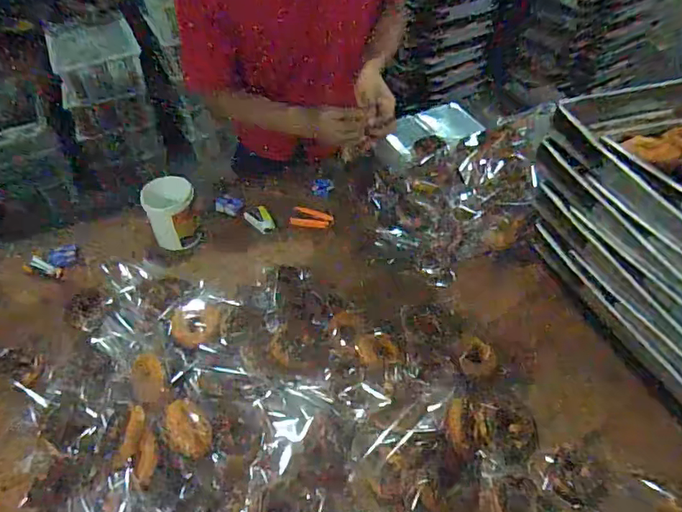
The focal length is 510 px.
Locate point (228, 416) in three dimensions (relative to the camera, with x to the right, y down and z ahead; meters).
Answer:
(-0.180, 0.257, 0.815)

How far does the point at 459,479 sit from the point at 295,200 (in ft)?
2.221

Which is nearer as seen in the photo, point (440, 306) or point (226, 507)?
point (226, 507)

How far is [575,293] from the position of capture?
91.6 centimetres

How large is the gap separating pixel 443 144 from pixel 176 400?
0.765m

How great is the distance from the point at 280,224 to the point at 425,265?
13.34 inches

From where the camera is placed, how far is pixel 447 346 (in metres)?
0.914

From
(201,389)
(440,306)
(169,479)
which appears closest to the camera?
(169,479)

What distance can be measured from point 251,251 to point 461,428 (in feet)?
1.757

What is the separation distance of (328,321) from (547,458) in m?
0.409

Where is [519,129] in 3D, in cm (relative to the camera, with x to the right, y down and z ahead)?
(36.1, -25.6, 104.8)

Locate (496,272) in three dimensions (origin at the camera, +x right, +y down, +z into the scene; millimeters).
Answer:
(298, 32, 990)

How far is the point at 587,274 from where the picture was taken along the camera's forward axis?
88.1 centimetres

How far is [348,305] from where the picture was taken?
0.956 metres

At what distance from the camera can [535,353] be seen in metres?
0.911

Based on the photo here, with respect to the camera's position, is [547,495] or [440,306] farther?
[440,306]

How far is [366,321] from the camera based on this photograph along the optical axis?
0.933 meters

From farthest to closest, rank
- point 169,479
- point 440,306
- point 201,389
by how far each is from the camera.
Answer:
point 440,306
point 201,389
point 169,479

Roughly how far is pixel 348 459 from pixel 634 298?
0.511 m

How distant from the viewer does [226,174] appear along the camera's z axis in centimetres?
113.1

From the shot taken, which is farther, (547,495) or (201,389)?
(201,389)

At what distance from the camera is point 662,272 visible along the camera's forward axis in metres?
0.762

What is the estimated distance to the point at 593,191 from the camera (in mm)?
852
